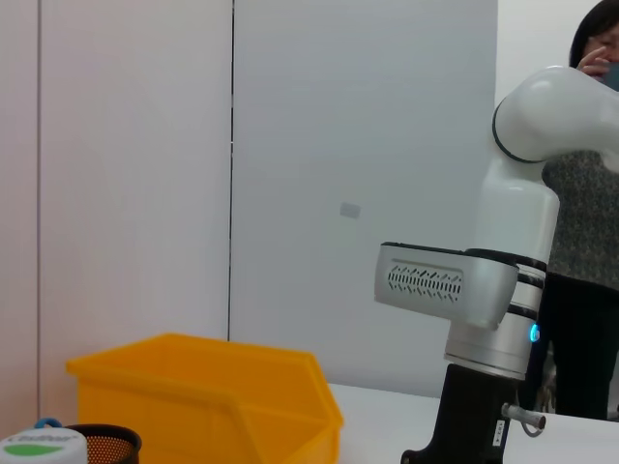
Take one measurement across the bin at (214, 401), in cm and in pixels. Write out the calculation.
Real size ~ 23.2 cm
Opposite edges: (78, 399), (333, 399)
Size in pixels = 333 - 78 = 255 px
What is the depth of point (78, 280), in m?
0.64
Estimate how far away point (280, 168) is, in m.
0.94
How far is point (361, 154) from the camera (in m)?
0.90
